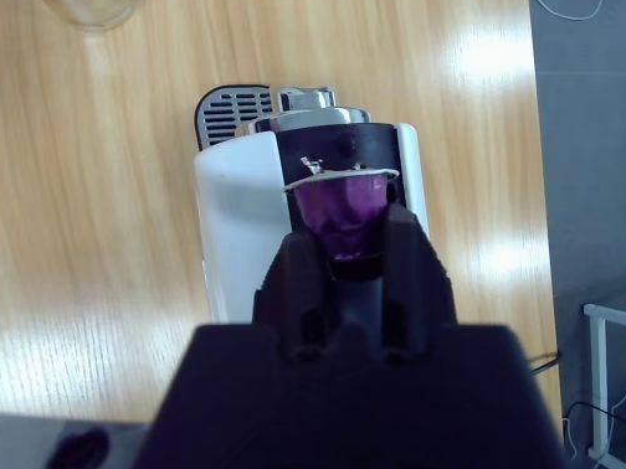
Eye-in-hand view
What is the true 3D distance from the purple capsule at column 342, row 216 to the point at column 317, row 163? (Unit: inches)

1.2

